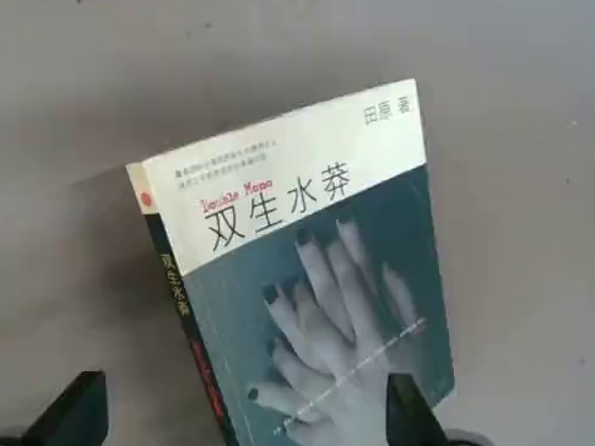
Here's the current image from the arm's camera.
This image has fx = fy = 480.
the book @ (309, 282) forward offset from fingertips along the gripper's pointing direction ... 3.5 in
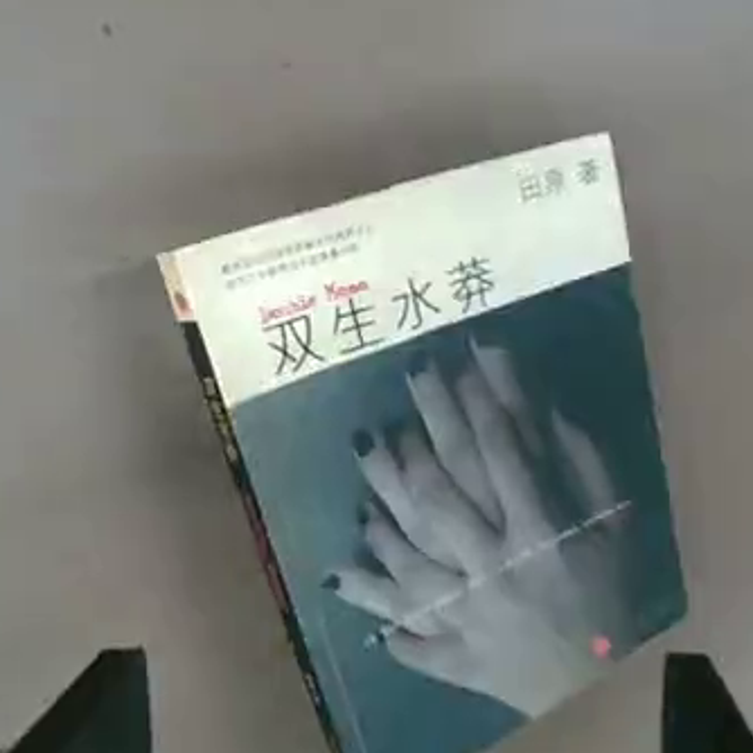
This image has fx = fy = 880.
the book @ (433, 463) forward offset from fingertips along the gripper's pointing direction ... 6.1 in
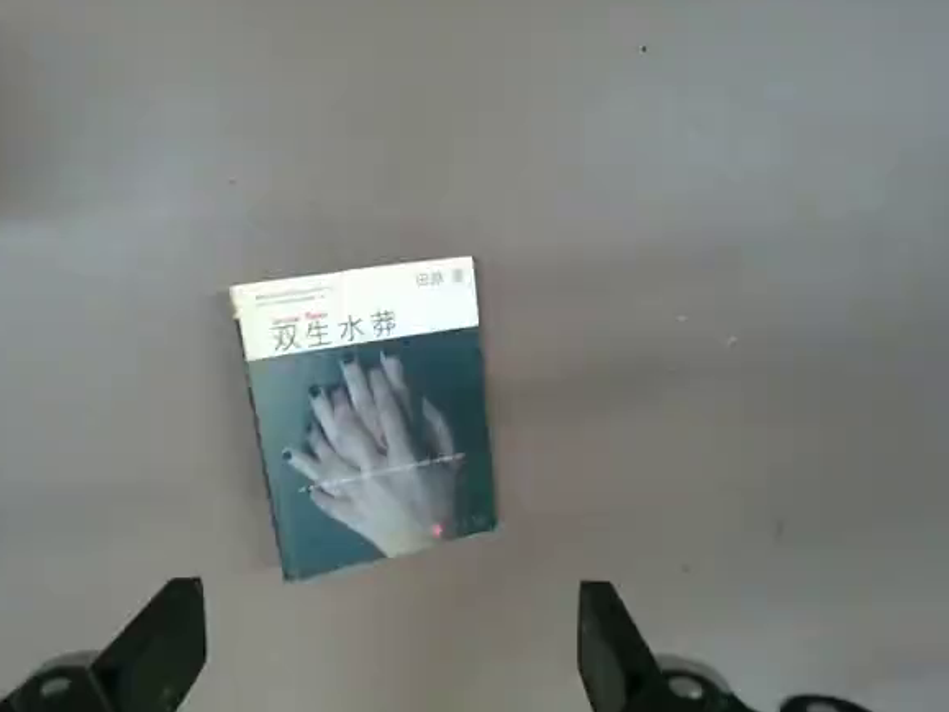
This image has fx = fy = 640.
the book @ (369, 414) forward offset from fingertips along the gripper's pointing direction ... 11.7 in
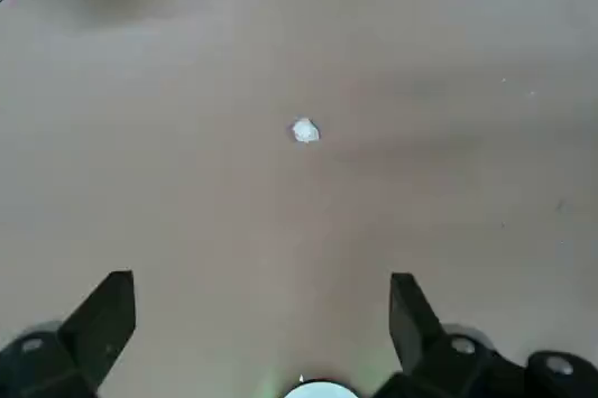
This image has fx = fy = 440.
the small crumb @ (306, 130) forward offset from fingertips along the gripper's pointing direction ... 17.7 in
